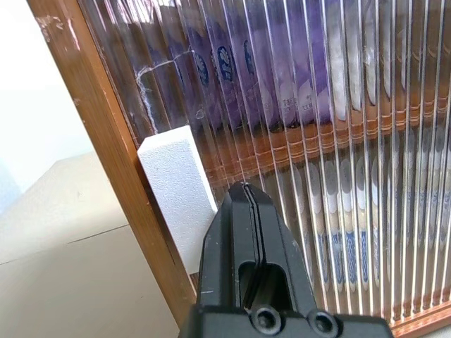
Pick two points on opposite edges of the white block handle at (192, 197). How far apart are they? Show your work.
Real size ~ 1.9 cm
Endpoints: (160, 209), (211, 191)
Apparent size = sqrt((211 - 160)**2 + (209 - 191)**2) = 54 px
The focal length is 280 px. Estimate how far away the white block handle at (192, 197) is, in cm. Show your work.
Depth = focal length * real size / apparent size = 280 * 1.9 / 54 = 9.9 cm
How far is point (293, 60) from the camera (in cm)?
10.7
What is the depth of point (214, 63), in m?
0.10
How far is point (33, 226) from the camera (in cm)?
37.9
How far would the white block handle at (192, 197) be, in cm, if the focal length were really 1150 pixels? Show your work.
Depth = focal length * real size / apparent size = 1150 * 1.9 / 54 = 40.5 cm
